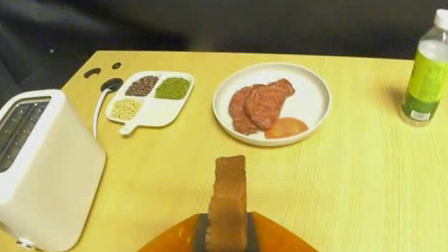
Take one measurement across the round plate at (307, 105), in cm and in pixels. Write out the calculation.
Physical span ≈ 20.6 cm
Edge pixels: (213, 104), (330, 104)
Span in the image = 330 − 213 = 117 px
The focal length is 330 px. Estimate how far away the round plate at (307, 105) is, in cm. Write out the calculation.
Depth = focal length × physical span / span in the image = 330 × 20.6 / 117 = 58.1 cm
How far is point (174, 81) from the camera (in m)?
0.66
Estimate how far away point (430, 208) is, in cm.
36.3
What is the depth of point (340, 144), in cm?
48.7
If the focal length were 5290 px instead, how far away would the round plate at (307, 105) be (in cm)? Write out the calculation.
Depth = focal length × physical span / span in the image = 5290 × 20.6 / 117 = 931.4 cm
